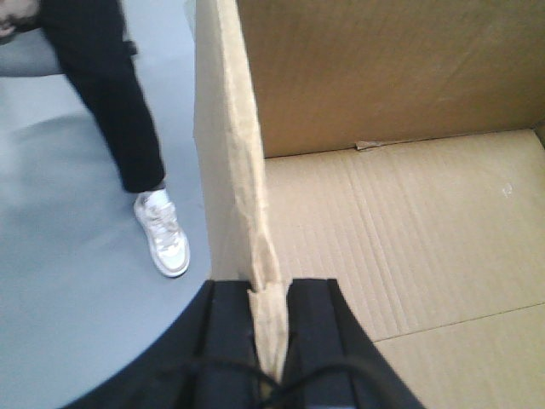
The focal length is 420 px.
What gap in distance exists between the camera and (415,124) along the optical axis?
34.0 cm

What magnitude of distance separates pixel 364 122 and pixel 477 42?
8.8cm

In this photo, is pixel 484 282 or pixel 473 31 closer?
pixel 473 31

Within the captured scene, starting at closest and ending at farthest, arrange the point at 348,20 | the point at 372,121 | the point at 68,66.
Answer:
1. the point at 348,20
2. the point at 372,121
3. the point at 68,66

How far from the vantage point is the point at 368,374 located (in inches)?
2.96

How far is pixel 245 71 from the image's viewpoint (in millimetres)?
127

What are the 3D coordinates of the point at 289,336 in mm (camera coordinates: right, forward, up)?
(6, 91, -32)

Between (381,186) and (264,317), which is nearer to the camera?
(264,317)

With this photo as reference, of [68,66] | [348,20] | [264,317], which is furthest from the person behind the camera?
[68,66]

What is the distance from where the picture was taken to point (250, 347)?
86 mm

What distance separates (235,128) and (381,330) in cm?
23.4

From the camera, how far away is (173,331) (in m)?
0.087

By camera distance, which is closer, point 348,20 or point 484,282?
point 348,20

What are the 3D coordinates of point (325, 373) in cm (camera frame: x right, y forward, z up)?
(1.1, 7.6, -3.3)

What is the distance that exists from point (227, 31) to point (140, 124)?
0.888 metres

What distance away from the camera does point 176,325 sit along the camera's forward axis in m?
0.090

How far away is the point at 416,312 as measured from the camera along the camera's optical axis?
30.8 centimetres

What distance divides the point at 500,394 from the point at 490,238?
112mm

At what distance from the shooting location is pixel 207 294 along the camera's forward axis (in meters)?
0.100

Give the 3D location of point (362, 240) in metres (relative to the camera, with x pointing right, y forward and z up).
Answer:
(0.076, 0.326, -0.041)

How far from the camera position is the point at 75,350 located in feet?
3.724

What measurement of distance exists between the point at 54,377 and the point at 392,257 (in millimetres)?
1112

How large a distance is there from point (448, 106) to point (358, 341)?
0.283 meters
